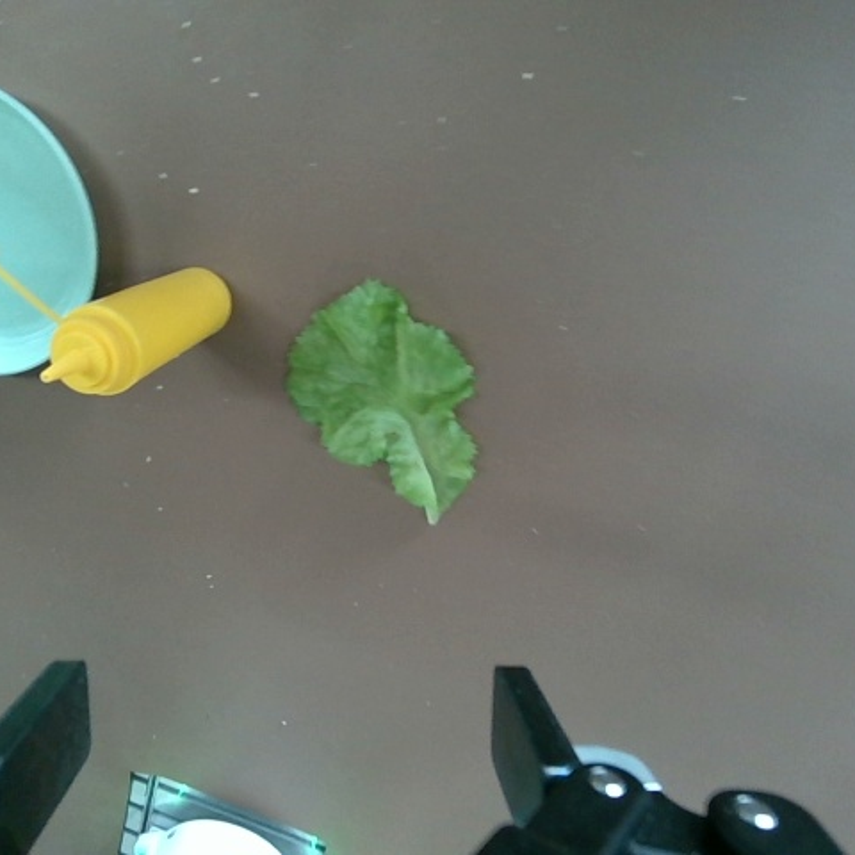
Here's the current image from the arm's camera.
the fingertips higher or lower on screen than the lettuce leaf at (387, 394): Lower.
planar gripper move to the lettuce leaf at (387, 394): 0.043m to the right, then 0.049m up.
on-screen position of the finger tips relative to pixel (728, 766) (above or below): Above.
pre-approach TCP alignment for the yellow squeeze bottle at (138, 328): 0.092m to the left, then 0.089m up.
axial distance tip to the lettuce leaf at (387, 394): 0.306m.
